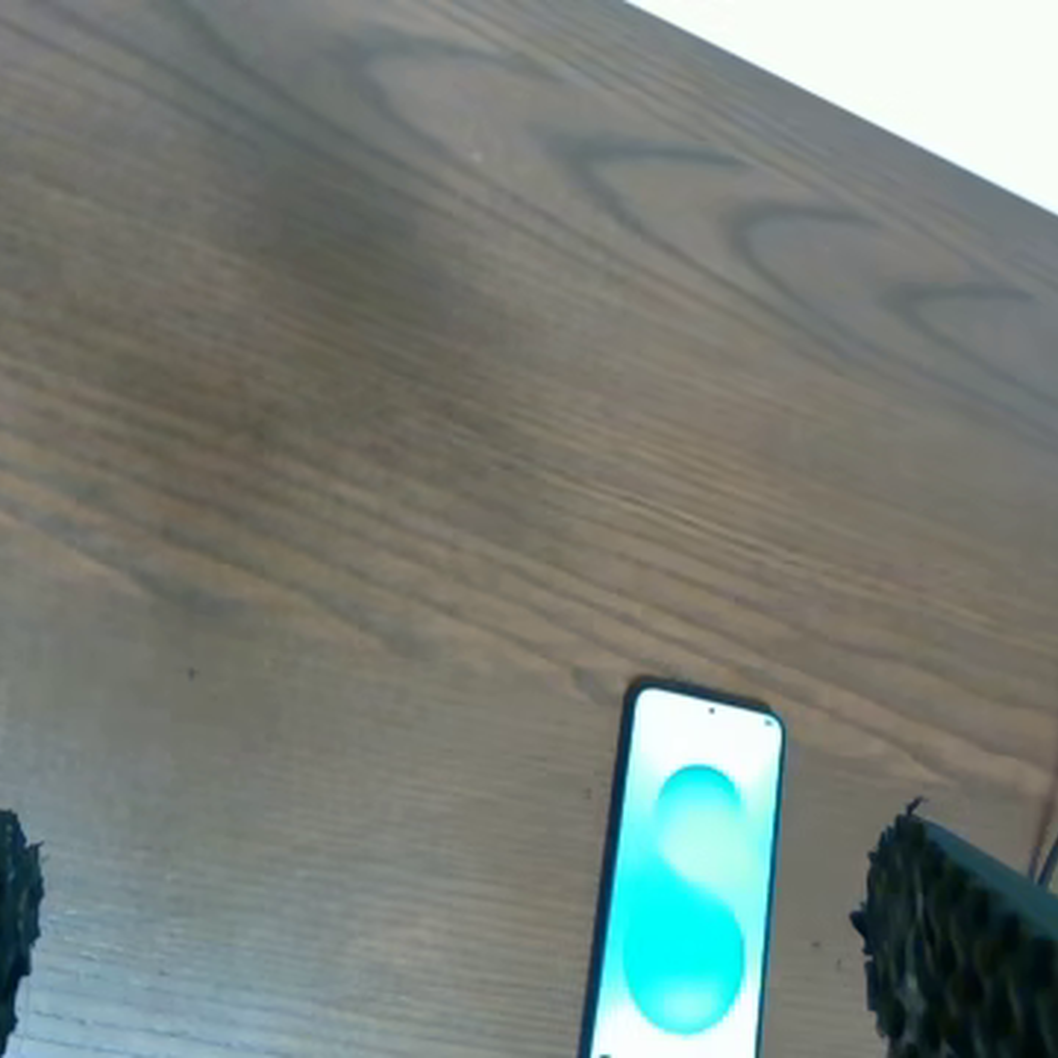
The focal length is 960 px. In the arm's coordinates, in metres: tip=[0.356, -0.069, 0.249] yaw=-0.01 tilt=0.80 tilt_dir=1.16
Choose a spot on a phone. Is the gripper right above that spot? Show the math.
Phone: at (692, 847)
Spot straight below the gripper: (170, 808)
Error right in the picture ≈ 0.203 m
Error up in the picture ≈ -0.014 m
Picture right, in the arm's axes = (cos(yaw), sin(yaw)) = (cos(-0.01), sin(-0.01)) = (1.000, -0.010)
Picture up, in the arm's axes = (-sin(yaw), cos(yaw)) = (0.010, 1.000)
Move = error right * picture right + error up * picture up = 0.203 * (1.000, -0.010) + (-0.014) * (0.010, 1.000) = (0.203, -0.016) m
Goal = tip + move = (0.356, -0.069) + (0.203, -0.016) = (0.559, -0.085) m
Length of the move = sqrt(0.203^2 + (-0.016)^2) = 0.204 m
Lined up (within 0.02 m)? 0.204 >= 0.02, so no
